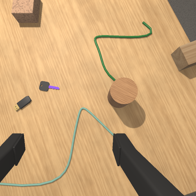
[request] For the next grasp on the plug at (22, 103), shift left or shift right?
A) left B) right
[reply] A
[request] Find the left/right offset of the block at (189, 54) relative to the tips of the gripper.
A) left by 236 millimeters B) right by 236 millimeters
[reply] B
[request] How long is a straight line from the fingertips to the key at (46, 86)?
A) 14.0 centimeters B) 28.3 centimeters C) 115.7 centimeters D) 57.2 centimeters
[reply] B
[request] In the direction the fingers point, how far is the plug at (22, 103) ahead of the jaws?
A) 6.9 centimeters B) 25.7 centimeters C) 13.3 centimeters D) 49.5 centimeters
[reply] B
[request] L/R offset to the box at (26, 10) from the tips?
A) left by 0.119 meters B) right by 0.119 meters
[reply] A
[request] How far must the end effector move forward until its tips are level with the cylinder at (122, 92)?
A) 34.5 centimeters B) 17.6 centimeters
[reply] B
